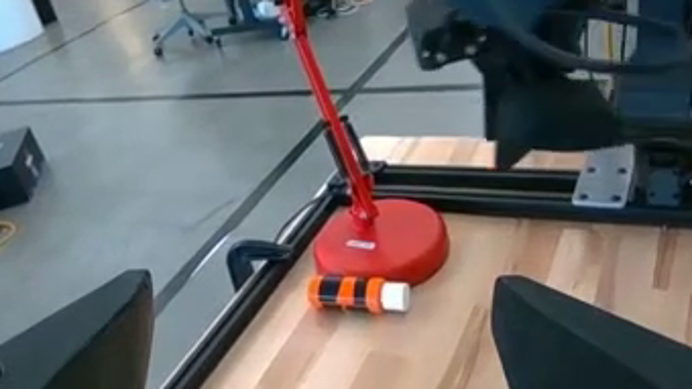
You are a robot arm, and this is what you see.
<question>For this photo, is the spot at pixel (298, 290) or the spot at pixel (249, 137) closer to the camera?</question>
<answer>the spot at pixel (298, 290)</answer>
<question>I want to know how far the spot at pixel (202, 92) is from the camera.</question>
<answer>12.5ft</answer>
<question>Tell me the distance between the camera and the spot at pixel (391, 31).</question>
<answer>13.2ft</answer>
